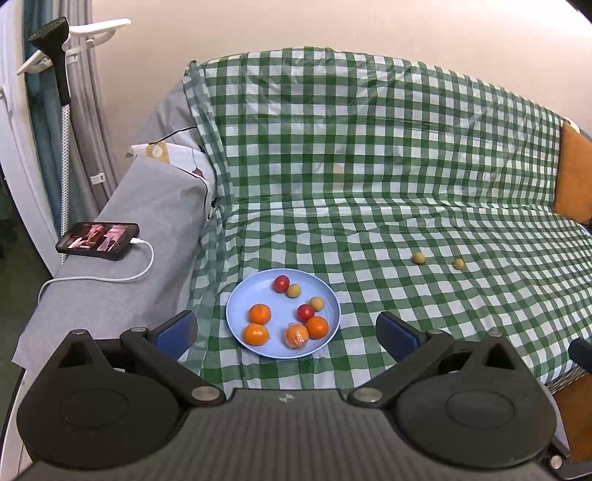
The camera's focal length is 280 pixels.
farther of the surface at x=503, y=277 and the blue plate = The surface at x=503, y=277
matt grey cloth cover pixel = x=148, y=207
